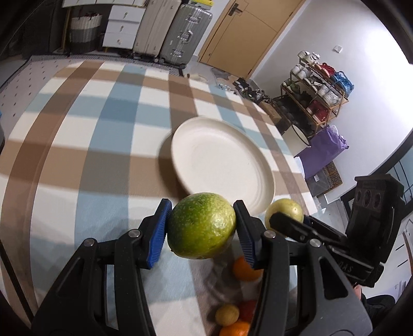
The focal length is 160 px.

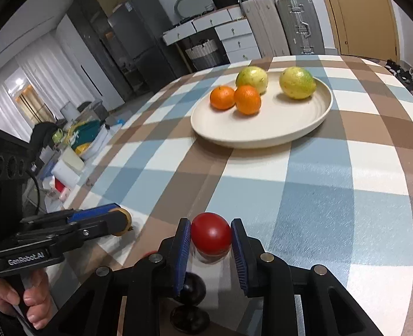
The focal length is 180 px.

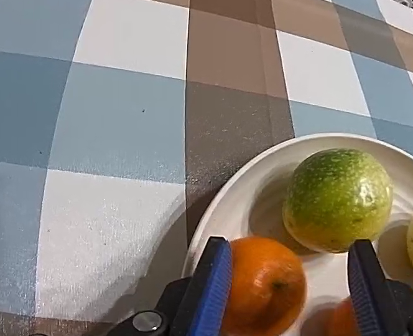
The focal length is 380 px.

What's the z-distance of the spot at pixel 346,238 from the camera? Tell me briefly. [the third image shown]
I'd estimate 16.0 centimetres.
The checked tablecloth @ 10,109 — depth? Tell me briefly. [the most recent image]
The checked tablecloth @ 10,109 sits about 18.7 centimetres away.
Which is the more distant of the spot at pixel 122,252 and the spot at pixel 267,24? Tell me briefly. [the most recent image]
Looks like the spot at pixel 267,24.
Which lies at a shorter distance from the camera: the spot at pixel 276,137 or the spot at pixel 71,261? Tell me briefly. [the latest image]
The spot at pixel 71,261 is closer.
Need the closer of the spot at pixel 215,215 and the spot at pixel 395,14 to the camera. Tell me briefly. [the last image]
The spot at pixel 215,215, I think.
